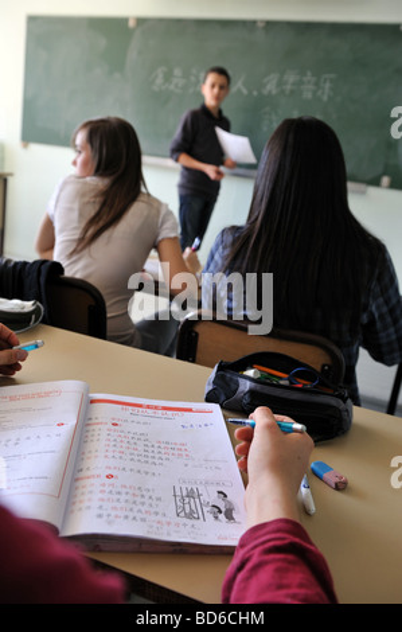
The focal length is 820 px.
[request] Depth of the notebook page seen at (156, 474) from the viewer? In cm, please. Just the number.
[reply] 94.0
[request] How wide is the blue and white pen seen at (278, 422), for grasping purposes? In cm, please. Just the number.
[reply] 0.9
[request] To pick up the notebook page seen at (156, 474), how wide is it across? In cm, please. Just the number.
[reply] 19.1
